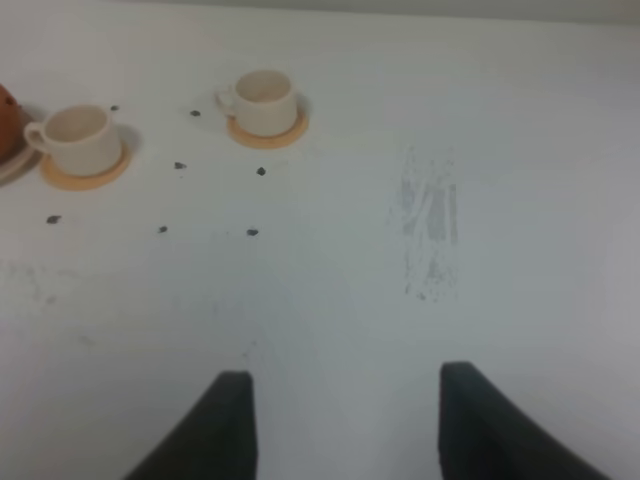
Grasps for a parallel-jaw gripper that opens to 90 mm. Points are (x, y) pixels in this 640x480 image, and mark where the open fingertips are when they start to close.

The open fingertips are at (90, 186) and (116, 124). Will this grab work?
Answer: Yes

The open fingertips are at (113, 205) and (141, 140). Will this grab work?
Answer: No

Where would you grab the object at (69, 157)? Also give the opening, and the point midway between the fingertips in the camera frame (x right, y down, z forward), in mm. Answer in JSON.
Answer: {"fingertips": [[23, 158], [128, 152]], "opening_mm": 86, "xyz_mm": [-202, -74, 507]}

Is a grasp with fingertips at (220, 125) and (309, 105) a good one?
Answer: Yes

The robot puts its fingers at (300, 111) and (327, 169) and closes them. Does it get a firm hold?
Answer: No

